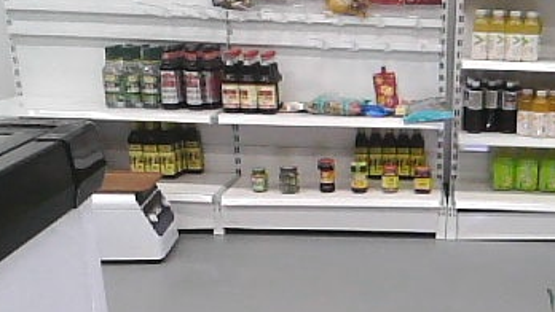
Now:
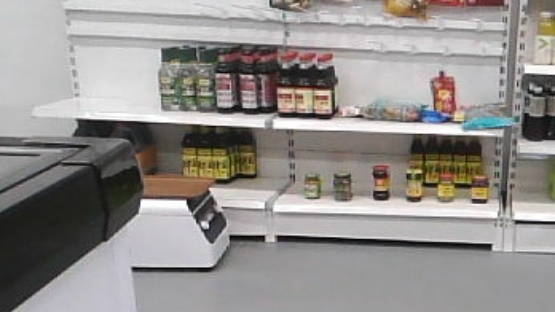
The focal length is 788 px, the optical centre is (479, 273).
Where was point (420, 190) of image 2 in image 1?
[365, 181]
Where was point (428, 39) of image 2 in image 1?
[368, 36]
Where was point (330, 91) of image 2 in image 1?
[274, 87]
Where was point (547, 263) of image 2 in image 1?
[488, 249]
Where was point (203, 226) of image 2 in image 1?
[151, 220]
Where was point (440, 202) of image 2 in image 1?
[385, 193]
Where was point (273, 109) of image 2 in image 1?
[218, 104]
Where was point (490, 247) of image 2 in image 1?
[434, 235]
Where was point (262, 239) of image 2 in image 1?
[210, 232]
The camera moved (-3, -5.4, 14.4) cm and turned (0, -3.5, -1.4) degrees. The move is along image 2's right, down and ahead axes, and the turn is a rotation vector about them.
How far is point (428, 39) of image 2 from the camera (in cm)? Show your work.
In image 1: (368, 36)
Lens distortion: small
Without the rotation = (368, 36) rotated by (0, 3.5, 1.4) degrees = (422, 35)
Disparity in x = 422 - 428 = -6 px, too small to triangulate
Depth: about 332.2 cm
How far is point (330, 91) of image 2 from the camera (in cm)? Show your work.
In image 1: (274, 87)
Lens distortion: small
Without the rotation = (274, 87) rotated by (0, 3.5, 1.4) degrees = (329, 85)
Disparity in y = 85 - 91 = -6 px, too small to triangulate
Depth: about 307.9 cm
